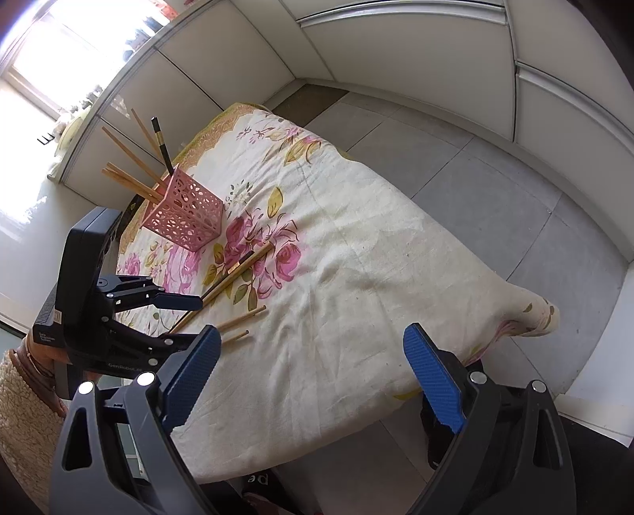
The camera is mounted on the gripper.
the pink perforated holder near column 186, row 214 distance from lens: 28.4 cm
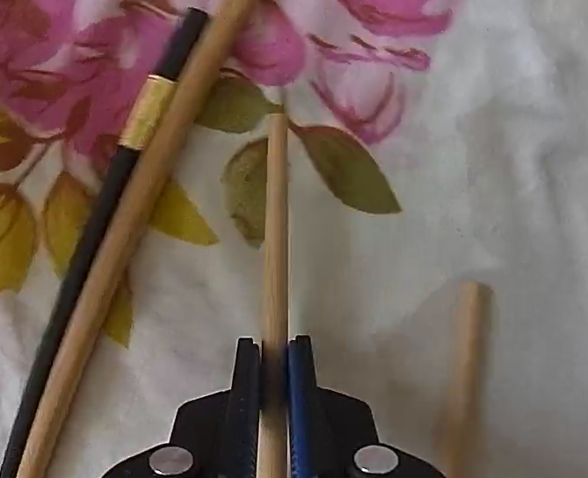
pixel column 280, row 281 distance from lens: 13.0 cm
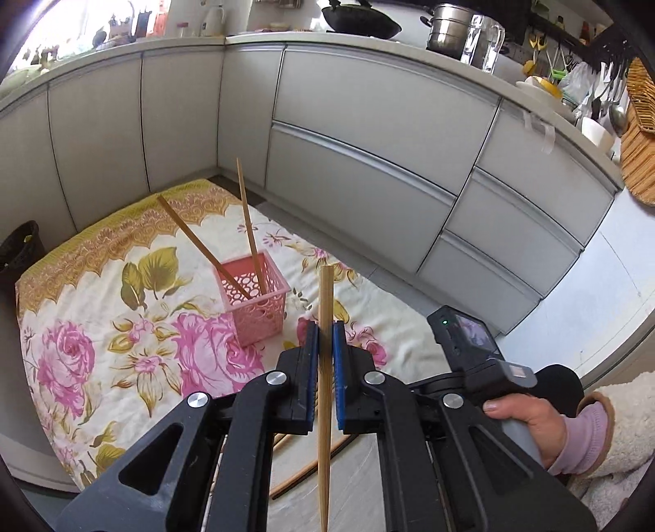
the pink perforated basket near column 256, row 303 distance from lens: 26.9 cm
